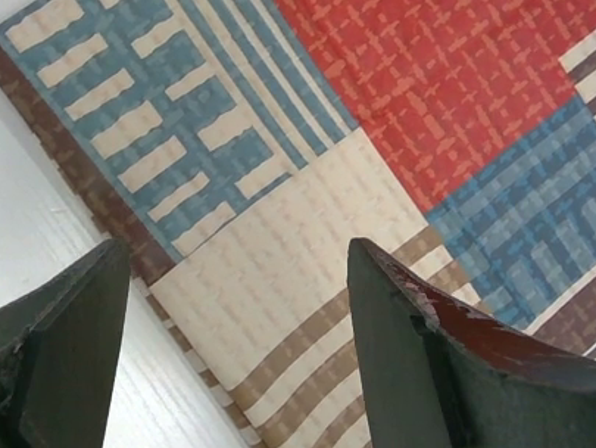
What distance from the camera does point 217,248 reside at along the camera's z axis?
26.0cm

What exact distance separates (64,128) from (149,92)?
3.9 cm

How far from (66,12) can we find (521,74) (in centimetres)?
21.6

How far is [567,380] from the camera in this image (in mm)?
68

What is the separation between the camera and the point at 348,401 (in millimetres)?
290

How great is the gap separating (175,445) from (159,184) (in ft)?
0.398

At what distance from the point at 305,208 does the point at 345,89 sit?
2.29 inches

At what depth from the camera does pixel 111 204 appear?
0.792 feet

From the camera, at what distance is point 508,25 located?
11.33 inches

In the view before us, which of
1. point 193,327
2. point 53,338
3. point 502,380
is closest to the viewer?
point 502,380

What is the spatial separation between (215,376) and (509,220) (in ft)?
0.534

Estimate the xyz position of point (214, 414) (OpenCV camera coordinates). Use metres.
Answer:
(-0.041, 0.089, 0.275)

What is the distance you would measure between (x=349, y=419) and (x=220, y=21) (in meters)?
0.196

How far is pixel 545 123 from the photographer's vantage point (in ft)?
0.985

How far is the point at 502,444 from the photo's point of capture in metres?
0.067

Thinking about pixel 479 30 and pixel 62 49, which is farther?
pixel 479 30

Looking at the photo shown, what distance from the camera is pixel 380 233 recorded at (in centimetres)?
28.4

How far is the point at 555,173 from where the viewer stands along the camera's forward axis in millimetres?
305

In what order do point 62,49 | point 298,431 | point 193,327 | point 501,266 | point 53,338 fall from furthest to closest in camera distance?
point 501,266 > point 298,431 > point 193,327 > point 62,49 > point 53,338

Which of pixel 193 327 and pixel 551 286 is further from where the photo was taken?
pixel 551 286

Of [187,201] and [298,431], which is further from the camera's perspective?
[298,431]

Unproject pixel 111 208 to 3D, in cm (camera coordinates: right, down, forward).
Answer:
(-8.1, -0.6, 24.1)

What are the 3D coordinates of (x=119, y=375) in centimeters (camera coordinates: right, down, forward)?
(-8.2, 6.9, 26.2)
